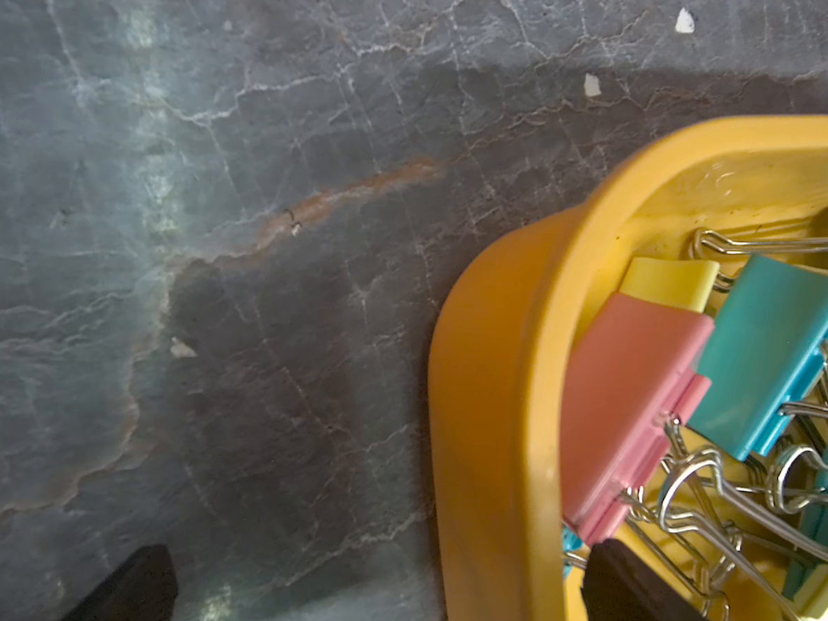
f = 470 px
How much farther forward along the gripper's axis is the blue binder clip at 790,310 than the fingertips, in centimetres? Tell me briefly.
Approximately 5.0 cm.
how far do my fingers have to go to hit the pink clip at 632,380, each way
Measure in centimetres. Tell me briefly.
Travel 6.4 cm right, 1.8 cm up and 3.5 cm forward.
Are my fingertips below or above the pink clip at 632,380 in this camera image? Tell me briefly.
The fingertips appear below the pink clip at 632,380 in the camera image.
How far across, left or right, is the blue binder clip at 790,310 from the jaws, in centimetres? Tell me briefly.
From here, 11.2 cm right.
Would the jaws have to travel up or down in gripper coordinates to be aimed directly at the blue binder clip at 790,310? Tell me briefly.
The gripper should go up.
